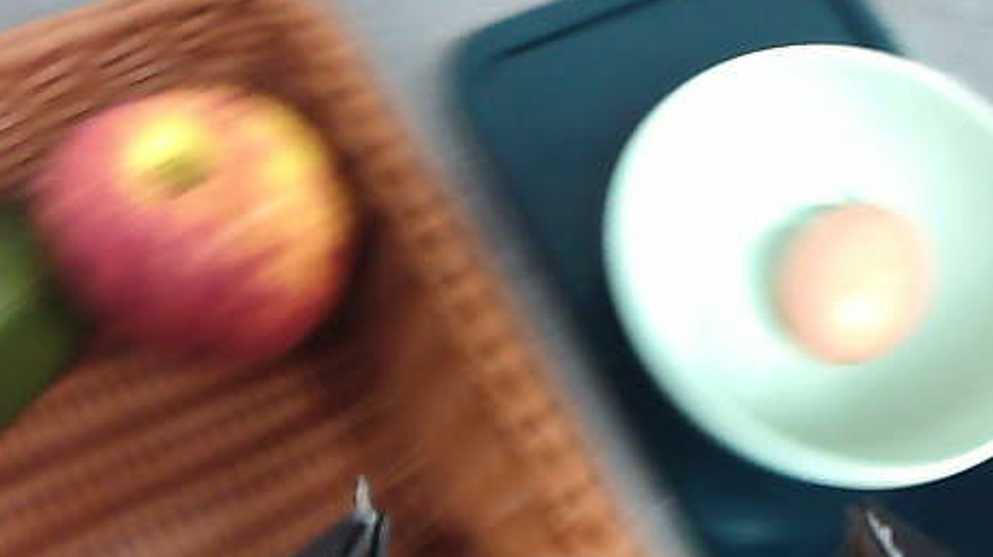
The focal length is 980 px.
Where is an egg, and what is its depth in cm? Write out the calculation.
Pixel: (850, 289)
Opposite edges: (853, 204), (853, 363)
Size in pixels = 363 - 204 = 159 px
Actual size ~ 5.6 cm
Distance from the camera = focal length * actual size / size in pixels = 980 * 5.6 / 159 = 34.5 cm
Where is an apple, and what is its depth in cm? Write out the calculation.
Pixel: (191, 209)
Opposite edges: (169, 351), (218, 86)
Size in pixels = sqrt((218 - 169)**2 + (351 - 86)**2) = 269 px
Actual size ~ 7.1 cm
Distance from the camera = focal length * actual size / size in pixels = 980 * 7.1 / 269 = 25.9 cm
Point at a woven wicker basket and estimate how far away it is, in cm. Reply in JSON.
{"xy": [157, 484], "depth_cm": 28.4}
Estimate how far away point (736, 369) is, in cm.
33.0
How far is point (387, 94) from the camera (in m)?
0.350
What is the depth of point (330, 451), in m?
0.294
